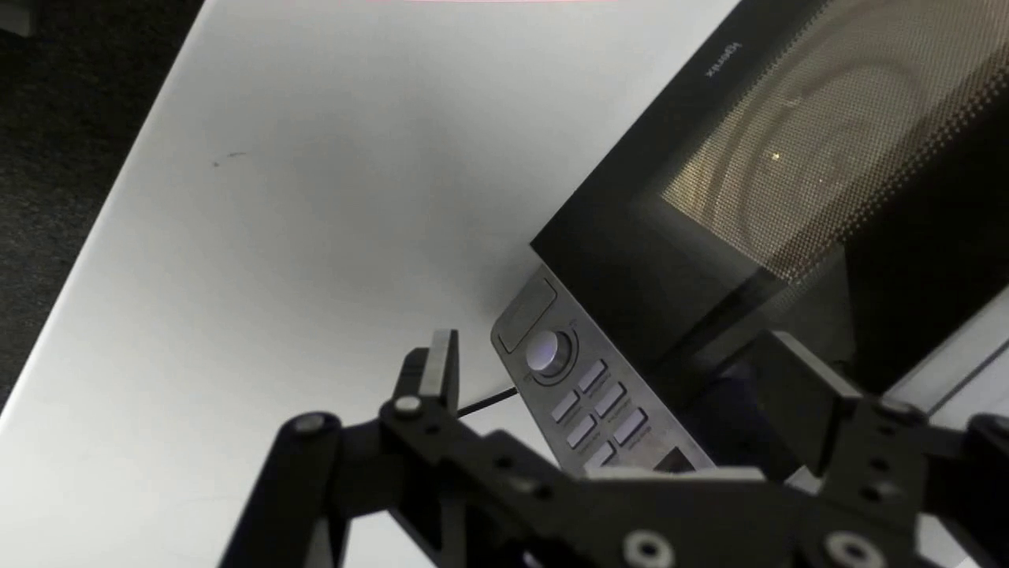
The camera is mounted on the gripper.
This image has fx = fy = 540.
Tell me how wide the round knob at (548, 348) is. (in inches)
1.2 in
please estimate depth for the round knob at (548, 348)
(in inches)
14.3 in
